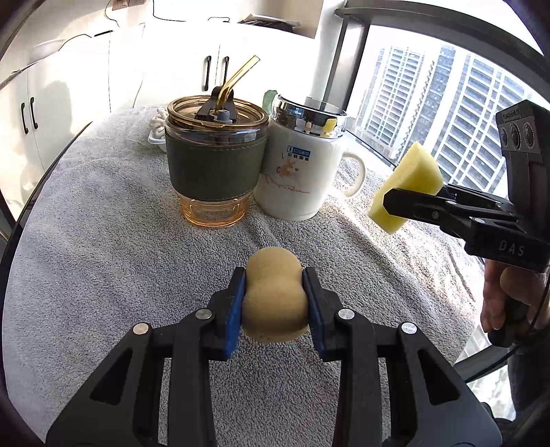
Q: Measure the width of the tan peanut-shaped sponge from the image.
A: 3.0cm
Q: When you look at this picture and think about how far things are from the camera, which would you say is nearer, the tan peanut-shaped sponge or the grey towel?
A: The tan peanut-shaped sponge
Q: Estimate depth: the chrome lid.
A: 16.6cm
